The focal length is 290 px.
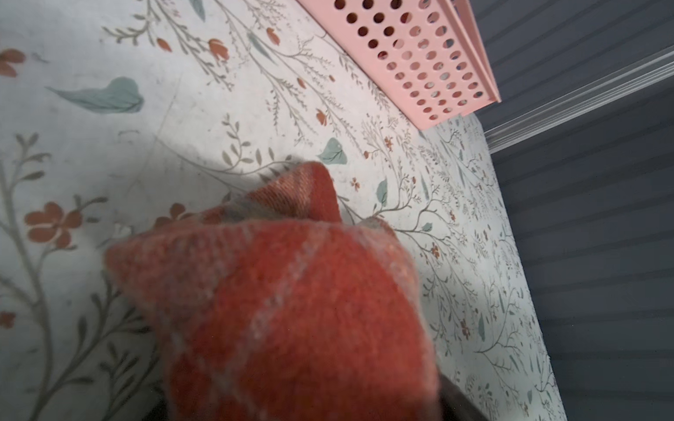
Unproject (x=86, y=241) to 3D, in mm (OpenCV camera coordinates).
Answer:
(-75, 9, 81)

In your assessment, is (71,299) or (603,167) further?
(603,167)

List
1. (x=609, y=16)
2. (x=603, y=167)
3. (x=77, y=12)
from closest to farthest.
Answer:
(x=77, y=12), (x=609, y=16), (x=603, y=167)

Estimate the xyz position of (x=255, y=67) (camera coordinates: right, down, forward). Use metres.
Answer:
(-0.047, -0.075, 0.166)

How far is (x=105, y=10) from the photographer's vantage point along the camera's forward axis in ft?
0.35

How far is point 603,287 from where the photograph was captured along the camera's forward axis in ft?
1.84

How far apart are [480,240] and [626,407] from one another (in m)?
0.37

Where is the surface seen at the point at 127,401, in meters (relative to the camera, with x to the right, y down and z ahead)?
(-0.060, 0.052, 0.077)

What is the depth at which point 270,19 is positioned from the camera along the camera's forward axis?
0.632 ft

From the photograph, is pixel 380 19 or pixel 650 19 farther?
pixel 650 19

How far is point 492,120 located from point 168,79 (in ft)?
2.46

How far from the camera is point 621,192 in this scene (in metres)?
0.59

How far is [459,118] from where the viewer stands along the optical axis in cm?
56.3

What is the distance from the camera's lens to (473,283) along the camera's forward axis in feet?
1.15

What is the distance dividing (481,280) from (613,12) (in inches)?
18.73

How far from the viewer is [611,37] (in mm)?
561

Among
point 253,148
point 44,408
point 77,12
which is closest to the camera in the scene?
point 44,408

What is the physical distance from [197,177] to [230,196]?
16 mm

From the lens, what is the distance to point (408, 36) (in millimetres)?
253

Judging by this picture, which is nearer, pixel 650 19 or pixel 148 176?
pixel 148 176

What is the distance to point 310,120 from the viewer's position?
0.19 metres

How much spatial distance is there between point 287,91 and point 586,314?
0.65 m

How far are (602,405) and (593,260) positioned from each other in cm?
22.7
